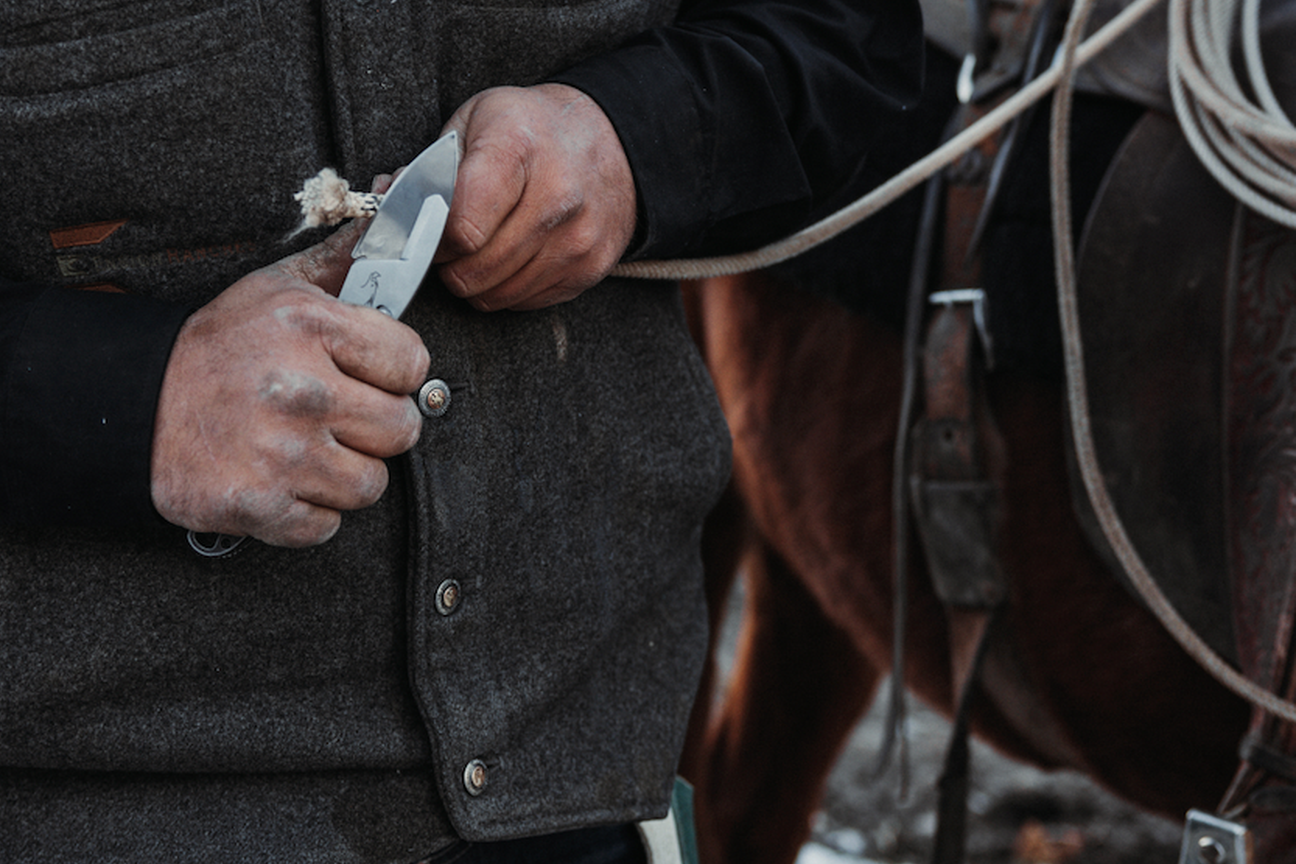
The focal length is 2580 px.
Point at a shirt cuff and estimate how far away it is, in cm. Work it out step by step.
Position in the image: (86, 408)
Edges: (64, 525), (108, 293)
Size in the image = sqrt((108 - 64)**2 + (525 - 293)**2) = 236 px
Physical size ~ 10.1 cm
Depth = focal length * physical size / size in the image = 2580 * 10.1 / 236 = 110.4 cm
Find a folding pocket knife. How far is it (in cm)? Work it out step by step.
Position in the image: (388, 257)
Edges: (215, 553), (455, 129)
Size in the image = sqrt((455 - 215)**2 + (553 - 129)**2) = 487 px
Physical size ~ 21.2 cm
Depth = focal length * physical size / size in the image = 2580 * 21.2 / 487 = 112.3 cm
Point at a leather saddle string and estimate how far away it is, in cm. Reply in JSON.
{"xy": [915, 313], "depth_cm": 174.6}
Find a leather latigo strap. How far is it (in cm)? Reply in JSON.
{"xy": [957, 551], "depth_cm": 171.5}
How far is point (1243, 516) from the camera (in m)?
1.560
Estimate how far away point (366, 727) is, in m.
1.177
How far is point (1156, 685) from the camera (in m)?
1.671
